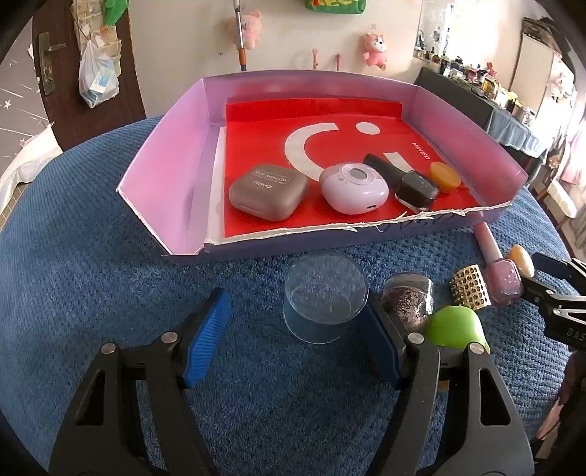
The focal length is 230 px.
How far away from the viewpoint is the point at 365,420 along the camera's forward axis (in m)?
0.08

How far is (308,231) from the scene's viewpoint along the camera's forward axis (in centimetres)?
10.5

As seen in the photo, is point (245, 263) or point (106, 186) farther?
point (106, 186)

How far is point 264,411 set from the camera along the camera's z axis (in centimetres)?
8.5

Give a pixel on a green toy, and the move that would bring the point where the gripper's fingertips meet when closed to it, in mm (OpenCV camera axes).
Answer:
(456, 326), offset (83, 12, -47)

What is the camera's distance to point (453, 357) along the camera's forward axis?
0.06 metres

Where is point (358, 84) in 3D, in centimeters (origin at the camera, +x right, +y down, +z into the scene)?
(9.2, -20.3, 24.9)

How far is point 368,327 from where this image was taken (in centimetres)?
9.4

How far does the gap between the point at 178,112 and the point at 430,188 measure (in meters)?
0.22

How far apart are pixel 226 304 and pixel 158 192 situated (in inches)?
3.08

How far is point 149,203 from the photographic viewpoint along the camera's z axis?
107 mm

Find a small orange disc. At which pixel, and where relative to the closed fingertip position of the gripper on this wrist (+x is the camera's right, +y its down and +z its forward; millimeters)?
(445,176), offset (153, -92, 50)

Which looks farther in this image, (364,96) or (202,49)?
(202,49)

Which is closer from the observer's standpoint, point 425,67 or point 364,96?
point 364,96

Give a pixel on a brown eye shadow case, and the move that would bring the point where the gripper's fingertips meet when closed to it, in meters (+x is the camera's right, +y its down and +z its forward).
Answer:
(267,190), offset (-0.015, -0.063, 0.017)

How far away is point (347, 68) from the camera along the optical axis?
3.524 feet

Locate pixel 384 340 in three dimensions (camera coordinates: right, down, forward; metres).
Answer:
(0.036, 0.041, 0.075)

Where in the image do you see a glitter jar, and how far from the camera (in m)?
(408,300), 0.098 m

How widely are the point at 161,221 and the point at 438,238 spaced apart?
200 mm

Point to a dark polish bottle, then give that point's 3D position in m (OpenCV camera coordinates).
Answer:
(414, 187), at (0.100, -0.038, 0.162)

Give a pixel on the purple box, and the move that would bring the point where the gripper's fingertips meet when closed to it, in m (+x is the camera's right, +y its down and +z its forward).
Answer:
(165, 176), offset (-0.083, -0.073, 0.000)

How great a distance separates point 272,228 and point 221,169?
0.297ft

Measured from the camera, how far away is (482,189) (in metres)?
0.19
